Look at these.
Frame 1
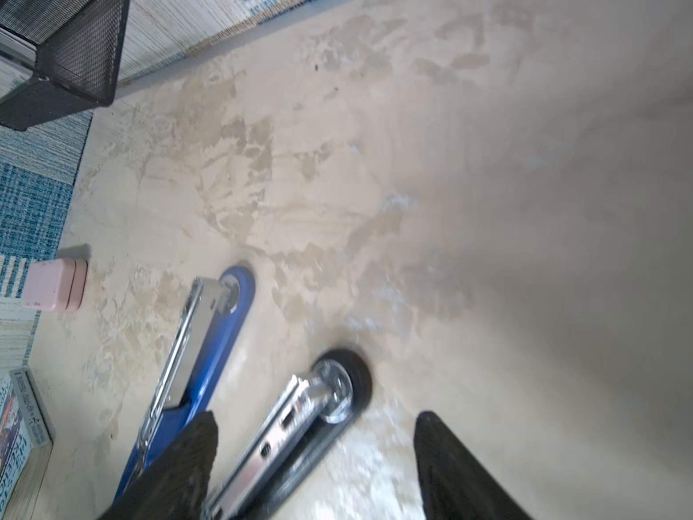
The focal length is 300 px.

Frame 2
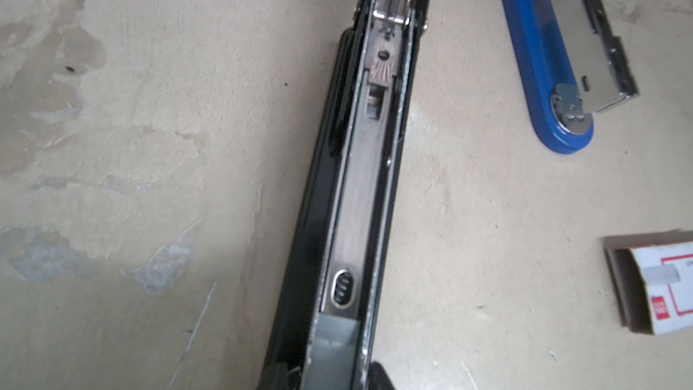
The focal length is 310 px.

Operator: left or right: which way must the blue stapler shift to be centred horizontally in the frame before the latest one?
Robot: right
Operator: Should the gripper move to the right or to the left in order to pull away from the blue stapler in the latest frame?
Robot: left
